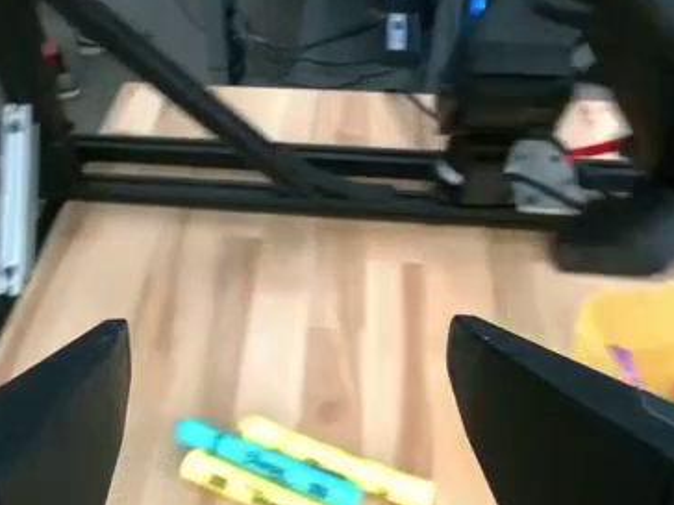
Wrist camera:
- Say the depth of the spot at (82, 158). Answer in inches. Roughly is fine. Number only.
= 22
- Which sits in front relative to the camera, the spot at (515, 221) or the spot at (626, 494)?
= spot at (626, 494)
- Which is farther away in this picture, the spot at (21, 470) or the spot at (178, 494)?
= spot at (178, 494)
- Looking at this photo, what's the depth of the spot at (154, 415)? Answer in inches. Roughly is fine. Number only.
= 16
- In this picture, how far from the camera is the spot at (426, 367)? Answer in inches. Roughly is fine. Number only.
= 17
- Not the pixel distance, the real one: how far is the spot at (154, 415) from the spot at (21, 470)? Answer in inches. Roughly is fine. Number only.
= 14
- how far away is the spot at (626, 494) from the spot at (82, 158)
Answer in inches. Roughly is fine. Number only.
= 22
